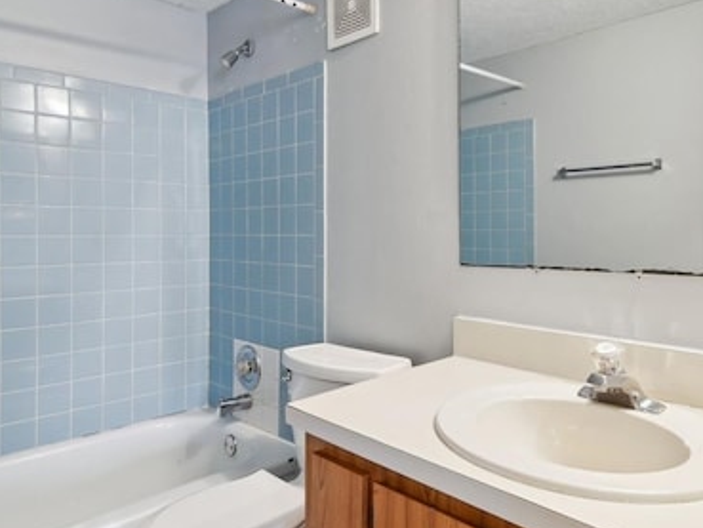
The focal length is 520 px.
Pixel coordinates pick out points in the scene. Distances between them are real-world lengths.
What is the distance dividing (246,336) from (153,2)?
1.47m

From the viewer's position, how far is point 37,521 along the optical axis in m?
1.91

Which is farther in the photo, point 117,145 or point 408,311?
point 117,145

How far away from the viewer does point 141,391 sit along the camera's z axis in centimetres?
228

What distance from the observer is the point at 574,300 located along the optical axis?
3.85ft

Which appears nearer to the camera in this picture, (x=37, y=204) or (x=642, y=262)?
(x=642, y=262)

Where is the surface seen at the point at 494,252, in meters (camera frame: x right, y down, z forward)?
(0.37, -0.03, 1.33)

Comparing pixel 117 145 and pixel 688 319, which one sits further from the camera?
pixel 117 145

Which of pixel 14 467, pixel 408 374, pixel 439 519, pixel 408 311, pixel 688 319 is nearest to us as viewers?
pixel 439 519

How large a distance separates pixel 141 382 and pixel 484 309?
159 centimetres

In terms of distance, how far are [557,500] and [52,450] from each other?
1942mm

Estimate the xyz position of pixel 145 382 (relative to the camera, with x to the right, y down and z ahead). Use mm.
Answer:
(-872, 509, 2285)

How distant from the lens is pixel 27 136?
6.64 feet

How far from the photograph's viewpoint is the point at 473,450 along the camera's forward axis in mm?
753

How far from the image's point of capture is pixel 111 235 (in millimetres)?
2209

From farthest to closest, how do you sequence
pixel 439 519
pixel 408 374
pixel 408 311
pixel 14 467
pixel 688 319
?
1. pixel 14 467
2. pixel 408 311
3. pixel 408 374
4. pixel 688 319
5. pixel 439 519

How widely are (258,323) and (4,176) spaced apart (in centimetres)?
105

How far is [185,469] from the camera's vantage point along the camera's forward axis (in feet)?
7.23

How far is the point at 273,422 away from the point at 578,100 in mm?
1549

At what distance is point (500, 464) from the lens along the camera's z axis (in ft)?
2.32

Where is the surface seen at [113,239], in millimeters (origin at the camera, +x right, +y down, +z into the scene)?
(-971, -99, 2215)

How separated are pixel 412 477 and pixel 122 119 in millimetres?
2000

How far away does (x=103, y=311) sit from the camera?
2.19 m
